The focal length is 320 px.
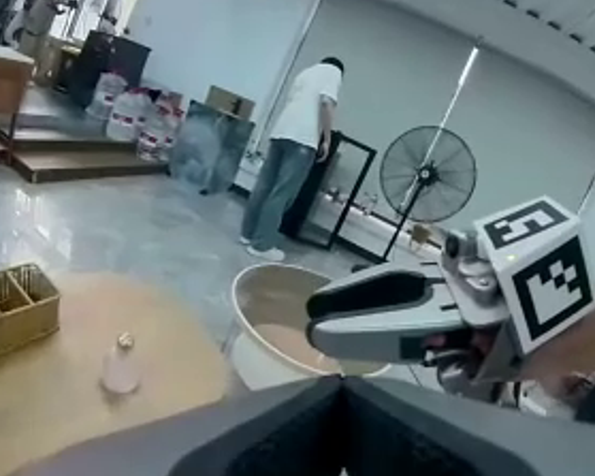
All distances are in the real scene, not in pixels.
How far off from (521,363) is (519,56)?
3.650 meters

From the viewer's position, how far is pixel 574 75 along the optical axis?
7.653 feet

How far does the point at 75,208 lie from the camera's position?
6.637 ft

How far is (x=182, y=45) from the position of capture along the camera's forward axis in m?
3.539

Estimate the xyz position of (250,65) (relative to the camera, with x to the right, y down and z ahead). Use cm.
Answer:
(-57.4, -195.9, 338.5)

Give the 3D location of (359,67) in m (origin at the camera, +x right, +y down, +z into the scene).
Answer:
(0.641, -1.855, 3.157)

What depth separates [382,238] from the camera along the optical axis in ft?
11.031

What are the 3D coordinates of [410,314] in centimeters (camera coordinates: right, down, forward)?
(7.4, 5.2, 20.3)

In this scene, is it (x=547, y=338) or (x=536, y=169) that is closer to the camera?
(x=547, y=338)

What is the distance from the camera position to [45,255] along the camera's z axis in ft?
4.918

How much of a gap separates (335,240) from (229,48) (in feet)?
8.374

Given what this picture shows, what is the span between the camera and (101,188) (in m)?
2.429

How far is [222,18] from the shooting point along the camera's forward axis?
332.9 cm

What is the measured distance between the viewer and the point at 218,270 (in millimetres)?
2125

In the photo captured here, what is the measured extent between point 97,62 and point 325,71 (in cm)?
272.4

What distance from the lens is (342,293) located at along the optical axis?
0.261 metres

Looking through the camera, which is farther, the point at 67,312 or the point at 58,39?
the point at 58,39

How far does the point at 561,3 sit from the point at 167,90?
4.368 meters

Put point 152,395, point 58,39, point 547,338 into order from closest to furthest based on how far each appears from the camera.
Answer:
point 547,338 → point 152,395 → point 58,39

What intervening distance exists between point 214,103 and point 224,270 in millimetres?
2230

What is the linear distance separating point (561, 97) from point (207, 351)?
3.939 m

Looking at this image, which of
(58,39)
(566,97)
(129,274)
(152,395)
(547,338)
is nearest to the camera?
(547,338)

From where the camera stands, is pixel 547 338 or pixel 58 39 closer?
pixel 547 338
